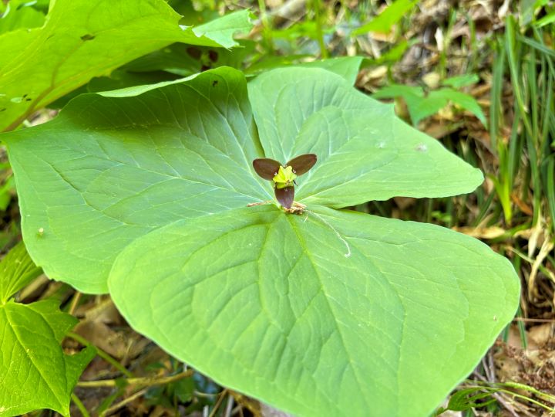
Question: How far away from the viewer does pixel (366,347) sit? [inches]
Answer: It's roughly 9.4 inches from the lens.

Question: checking depth order, pixel (5,354) or the dry stick seen at (139,380) nearer the camera?
Answer: Pixel (5,354), it seems.

Question: Depth estimate for the thin white thread seen at (334,231), please. [inches]
Answer: 11.4 inches, roughly.

